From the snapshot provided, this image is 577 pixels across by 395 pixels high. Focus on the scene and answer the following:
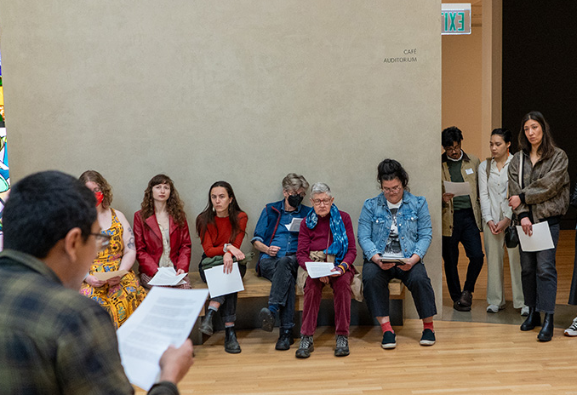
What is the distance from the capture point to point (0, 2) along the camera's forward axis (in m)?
5.43

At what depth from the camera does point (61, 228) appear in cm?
128

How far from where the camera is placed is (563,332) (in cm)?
508

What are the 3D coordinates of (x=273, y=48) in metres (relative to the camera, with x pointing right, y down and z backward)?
(-0.12, -1.20, -5.51)

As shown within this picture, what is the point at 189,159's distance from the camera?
5555 mm

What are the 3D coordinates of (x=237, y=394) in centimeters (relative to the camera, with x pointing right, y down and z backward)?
(-31, 118, -400)

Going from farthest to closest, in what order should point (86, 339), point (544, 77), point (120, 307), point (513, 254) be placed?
1. point (544, 77)
2. point (513, 254)
3. point (120, 307)
4. point (86, 339)

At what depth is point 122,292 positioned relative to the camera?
191 inches

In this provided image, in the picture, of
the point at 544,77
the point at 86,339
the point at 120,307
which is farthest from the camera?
the point at 544,77

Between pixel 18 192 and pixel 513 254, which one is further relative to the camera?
pixel 513 254

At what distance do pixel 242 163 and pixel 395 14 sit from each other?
5.64 feet

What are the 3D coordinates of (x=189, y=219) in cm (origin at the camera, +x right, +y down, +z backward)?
(-81, 18, -554)

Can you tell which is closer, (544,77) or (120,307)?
(120,307)

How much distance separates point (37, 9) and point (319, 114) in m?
2.36

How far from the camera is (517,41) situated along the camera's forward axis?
9.86 metres

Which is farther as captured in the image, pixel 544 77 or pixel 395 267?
pixel 544 77

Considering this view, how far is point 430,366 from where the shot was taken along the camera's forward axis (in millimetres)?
4383

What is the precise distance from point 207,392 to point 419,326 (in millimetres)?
2047

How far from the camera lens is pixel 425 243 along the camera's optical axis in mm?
5056

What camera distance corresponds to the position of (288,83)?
552 cm

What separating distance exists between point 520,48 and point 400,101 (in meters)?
5.23

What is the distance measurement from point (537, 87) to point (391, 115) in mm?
5325

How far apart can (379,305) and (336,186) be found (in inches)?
43.6
